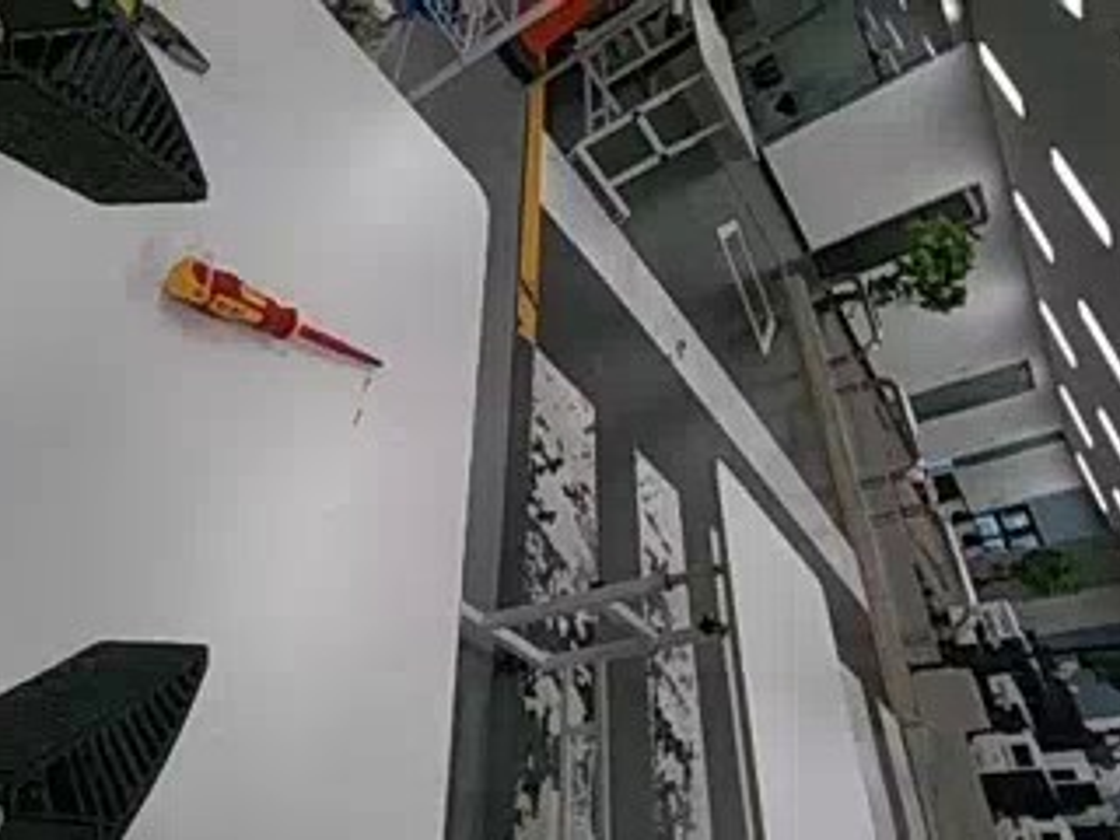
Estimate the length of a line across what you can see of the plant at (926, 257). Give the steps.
Physical size: about 82.4 cm
Edge pixels: (916, 304), (935, 218)
Apparent size = sqrt((935 - 916)^2 + (304 - 218)^2) = 88 px
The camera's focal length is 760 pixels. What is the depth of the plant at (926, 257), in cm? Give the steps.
Depth = focal length * physical size / apparent size = 760 * 82.4 / 88 = 711.6 cm
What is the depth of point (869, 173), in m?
7.549
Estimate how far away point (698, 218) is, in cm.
552.7
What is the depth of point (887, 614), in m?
5.832
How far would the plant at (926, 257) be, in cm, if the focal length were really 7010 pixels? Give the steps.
Depth = focal length * physical size / apparent size = 7010 * 82.4 / 88 = 6563.9 cm
